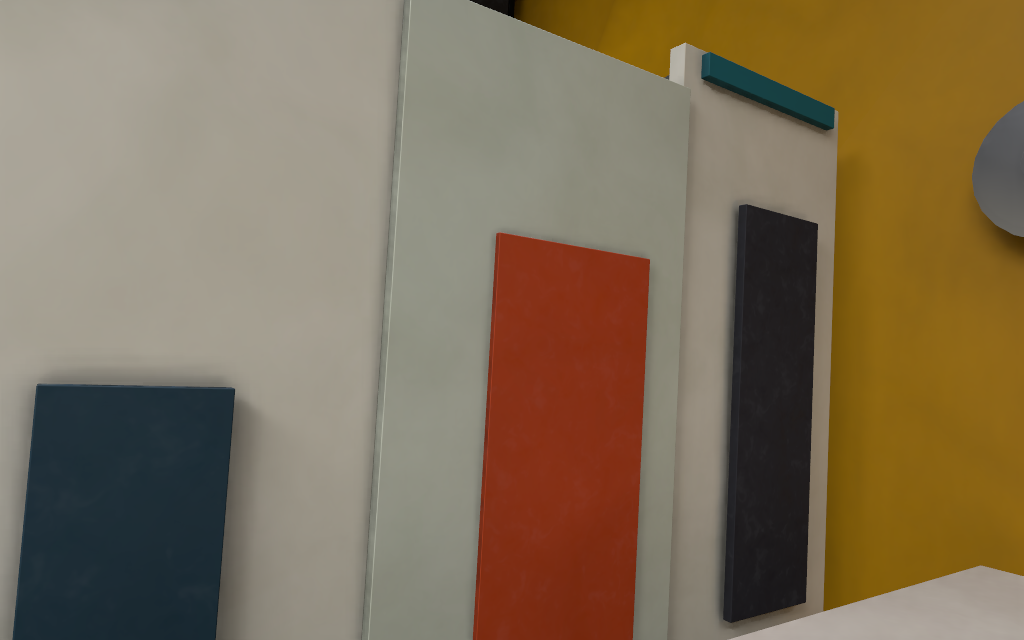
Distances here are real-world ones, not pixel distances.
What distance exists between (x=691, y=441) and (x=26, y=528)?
1.065 metres

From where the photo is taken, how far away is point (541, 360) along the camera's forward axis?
1.082 meters

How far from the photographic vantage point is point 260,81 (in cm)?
87.0

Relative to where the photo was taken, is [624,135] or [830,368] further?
[830,368]

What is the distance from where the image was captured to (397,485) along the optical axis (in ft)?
3.113

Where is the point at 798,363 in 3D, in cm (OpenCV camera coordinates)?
(63.3, 9.6, 147.7)

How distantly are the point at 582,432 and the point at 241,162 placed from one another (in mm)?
666

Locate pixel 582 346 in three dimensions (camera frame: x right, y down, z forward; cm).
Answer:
(11.9, 4.5, 113.0)

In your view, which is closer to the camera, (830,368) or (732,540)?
(732,540)

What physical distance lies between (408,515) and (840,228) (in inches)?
55.10

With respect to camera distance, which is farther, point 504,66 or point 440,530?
point 504,66

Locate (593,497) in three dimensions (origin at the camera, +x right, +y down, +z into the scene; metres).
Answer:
(0.139, 0.303, 1.140)

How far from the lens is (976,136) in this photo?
59.66 inches

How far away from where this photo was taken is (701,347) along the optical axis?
1.343m

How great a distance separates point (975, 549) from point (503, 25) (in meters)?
1.461

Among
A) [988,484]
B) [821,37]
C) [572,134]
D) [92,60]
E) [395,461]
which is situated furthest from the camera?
[821,37]

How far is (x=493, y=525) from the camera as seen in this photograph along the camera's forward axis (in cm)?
102.6

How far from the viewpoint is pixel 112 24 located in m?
0.778

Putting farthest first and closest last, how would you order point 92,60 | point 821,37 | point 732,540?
1. point 821,37
2. point 732,540
3. point 92,60

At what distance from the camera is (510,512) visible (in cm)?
104.4

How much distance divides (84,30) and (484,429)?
72.1 cm

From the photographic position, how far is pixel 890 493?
1610 millimetres

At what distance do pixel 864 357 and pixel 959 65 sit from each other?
716 mm
